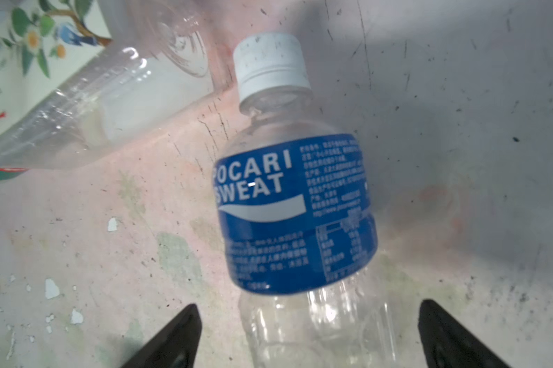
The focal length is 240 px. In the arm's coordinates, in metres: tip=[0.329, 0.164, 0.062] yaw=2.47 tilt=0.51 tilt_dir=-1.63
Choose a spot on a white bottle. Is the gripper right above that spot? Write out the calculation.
White bottle: at (298, 225)
Going straight down, the gripper lands at: (328, 267)
Offset right in the image: about 0.004 m
Offset up in the image: about 0.039 m
Image right, in the arm's axes = (cos(yaw), sin(yaw)) = (cos(2.47), sin(2.47)) = (-0.783, 0.622)
Image up, in the arm's axes = (-sin(yaw), cos(yaw)) = (-0.622, -0.783)
Move = offset right * image right + offset up * image up = 0.004 * (-0.783, 0.622) + 0.039 * (-0.622, -0.783) = (-0.027, -0.028) m
Goal = tip + move = (0.329, 0.164) + (-0.027, -0.028) = (0.302, 0.136) m
Length of the move = sqrt((-0.027)^2 + (-0.028)^2) = 0.039 m
Lined up (within 0.02 m)? 0.039 >= 0.02, so no
